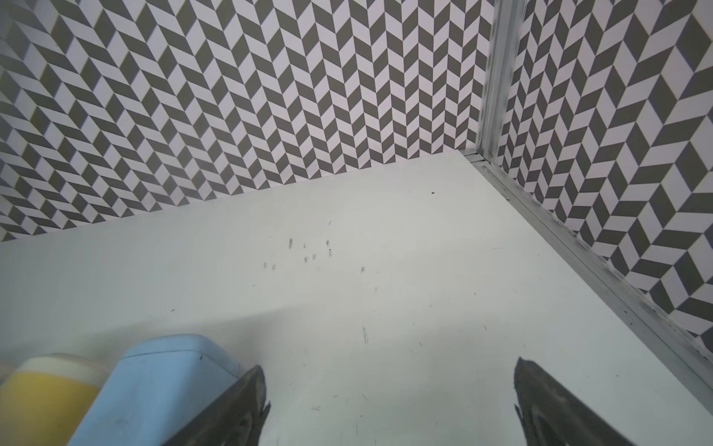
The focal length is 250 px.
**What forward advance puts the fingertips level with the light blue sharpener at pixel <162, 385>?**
roughly 2.7 cm

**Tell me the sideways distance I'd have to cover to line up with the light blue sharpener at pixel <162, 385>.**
12.2 cm left

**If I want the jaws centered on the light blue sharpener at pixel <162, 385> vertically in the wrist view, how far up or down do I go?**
5.1 cm down

